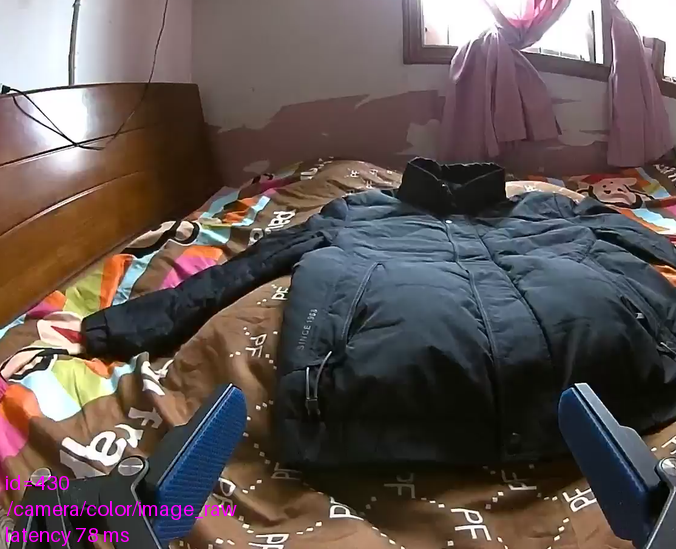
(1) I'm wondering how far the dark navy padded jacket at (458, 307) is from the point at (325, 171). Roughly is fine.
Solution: About 87 cm apart.
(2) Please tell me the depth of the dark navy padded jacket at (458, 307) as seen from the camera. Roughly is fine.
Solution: Around 35 cm.
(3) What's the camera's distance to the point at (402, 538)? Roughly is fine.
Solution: It's 23 cm away.
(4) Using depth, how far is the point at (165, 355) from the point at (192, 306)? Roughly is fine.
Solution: roughly 9 cm
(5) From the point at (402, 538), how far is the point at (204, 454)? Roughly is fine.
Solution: Just about 22 cm.
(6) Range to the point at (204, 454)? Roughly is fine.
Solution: 9 cm from the camera.
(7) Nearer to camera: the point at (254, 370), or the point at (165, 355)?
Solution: It's the point at (254, 370).
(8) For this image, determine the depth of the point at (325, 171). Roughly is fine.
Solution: Roughly 113 cm.
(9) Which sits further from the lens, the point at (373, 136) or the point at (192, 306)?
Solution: the point at (373, 136)
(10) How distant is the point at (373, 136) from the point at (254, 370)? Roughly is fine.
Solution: Around 126 cm.
